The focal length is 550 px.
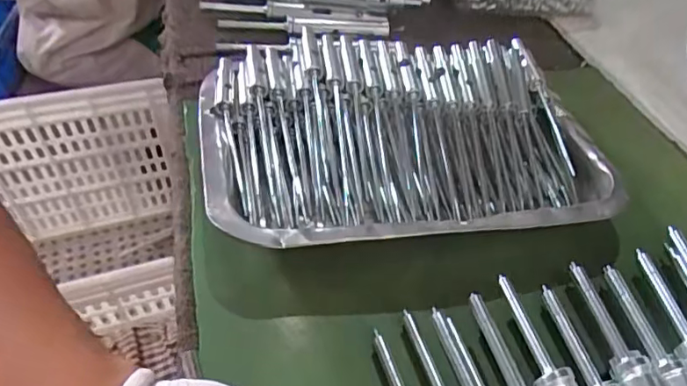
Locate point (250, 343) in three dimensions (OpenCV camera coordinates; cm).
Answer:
(-4.7, 7.8, 28.9)

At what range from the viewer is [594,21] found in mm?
508

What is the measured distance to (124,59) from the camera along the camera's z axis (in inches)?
49.54

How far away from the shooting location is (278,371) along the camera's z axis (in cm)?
28.0

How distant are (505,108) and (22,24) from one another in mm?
1236

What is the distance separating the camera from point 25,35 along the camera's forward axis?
125.0cm

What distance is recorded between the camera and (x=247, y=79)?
0.376 m

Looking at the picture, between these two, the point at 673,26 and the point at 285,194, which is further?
the point at 673,26

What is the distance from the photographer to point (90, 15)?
1.207 metres

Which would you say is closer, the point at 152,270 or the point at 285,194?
the point at 285,194

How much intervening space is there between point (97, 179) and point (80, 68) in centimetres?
40.8

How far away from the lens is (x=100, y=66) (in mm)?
1269

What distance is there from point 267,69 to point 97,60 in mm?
1025

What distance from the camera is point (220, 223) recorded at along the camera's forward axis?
0.970 feet

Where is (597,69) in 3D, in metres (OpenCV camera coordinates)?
(0.220, -0.106, 0.464)

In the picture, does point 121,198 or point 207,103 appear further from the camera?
point 121,198

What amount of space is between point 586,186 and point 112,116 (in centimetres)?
75.9

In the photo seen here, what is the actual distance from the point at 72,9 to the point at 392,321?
3.764 ft

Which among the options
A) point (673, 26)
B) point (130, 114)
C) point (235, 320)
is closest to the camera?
point (235, 320)

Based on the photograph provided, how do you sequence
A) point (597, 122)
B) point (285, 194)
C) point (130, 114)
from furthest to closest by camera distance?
point (130, 114) > point (597, 122) > point (285, 194)

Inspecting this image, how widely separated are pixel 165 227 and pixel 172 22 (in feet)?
2.018

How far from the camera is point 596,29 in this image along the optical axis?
489 mm

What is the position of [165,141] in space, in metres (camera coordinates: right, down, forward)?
(-0.292, -0.083, 0.958)
